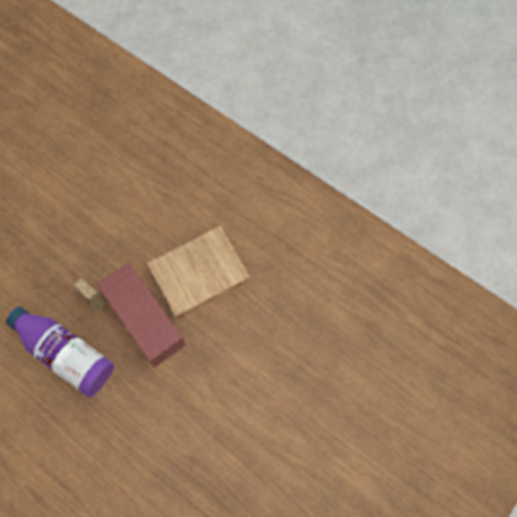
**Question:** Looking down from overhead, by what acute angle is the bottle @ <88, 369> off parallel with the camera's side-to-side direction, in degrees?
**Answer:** 34°.

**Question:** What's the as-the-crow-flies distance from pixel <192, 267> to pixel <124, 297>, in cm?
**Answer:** 10.4 centimetres.

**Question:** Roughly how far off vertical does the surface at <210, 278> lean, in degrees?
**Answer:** 90°.

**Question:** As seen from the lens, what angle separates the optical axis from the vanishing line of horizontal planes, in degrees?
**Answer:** 70°.

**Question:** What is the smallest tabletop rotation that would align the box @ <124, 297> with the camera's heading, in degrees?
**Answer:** 40°.

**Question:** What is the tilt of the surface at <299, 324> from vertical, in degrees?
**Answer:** 90°.

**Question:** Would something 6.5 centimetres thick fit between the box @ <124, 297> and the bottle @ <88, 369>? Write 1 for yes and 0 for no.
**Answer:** 0

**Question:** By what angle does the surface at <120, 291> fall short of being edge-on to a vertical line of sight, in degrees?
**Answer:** 90°.

